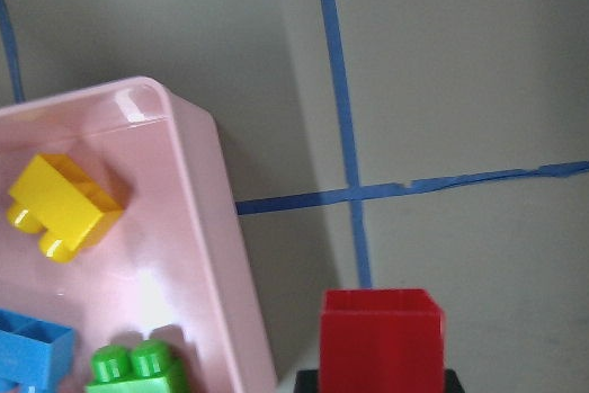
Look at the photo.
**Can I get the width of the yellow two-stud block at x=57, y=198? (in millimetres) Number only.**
68

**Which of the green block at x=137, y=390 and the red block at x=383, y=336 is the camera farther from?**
green block

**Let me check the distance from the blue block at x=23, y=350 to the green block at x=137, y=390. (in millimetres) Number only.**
91

